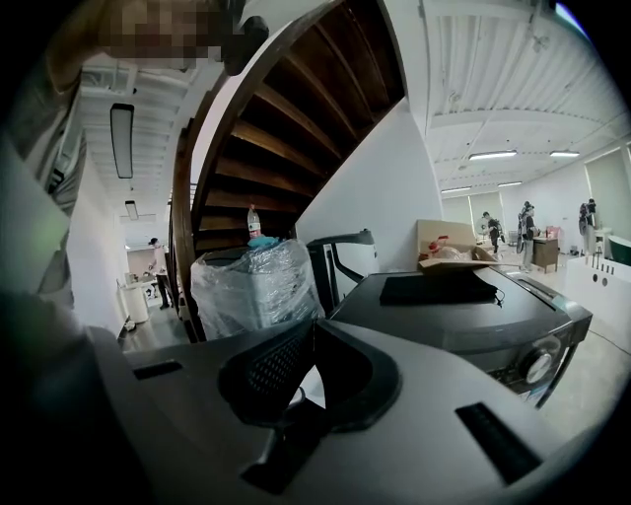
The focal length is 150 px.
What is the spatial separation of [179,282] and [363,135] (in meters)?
2.313

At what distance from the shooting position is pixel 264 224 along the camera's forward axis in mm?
1742

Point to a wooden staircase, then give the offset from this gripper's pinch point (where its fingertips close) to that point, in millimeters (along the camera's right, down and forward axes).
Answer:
(286, 127), offset (-216, -960, 824)

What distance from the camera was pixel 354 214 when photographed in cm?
165.4

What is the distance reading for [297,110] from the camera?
865 mm

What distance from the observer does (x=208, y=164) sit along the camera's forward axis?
0.776 m

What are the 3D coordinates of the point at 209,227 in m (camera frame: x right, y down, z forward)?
(-0.974, -0.192, 1.188)

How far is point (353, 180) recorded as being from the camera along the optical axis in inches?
62.17

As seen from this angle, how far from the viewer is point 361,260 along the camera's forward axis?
1162 millimetres

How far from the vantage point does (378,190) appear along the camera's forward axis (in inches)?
58.40

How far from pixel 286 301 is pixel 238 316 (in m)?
0.216

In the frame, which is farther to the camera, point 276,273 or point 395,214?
point 395,214

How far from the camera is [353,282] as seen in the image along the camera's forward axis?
114.2 cm

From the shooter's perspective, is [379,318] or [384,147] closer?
[379,318]

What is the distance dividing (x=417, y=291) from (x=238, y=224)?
1.586 m

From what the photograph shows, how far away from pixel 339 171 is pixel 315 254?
3.460ft

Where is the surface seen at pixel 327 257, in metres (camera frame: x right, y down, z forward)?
(0.098, 0.081, 1.238)

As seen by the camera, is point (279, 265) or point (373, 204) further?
point (373, 204)
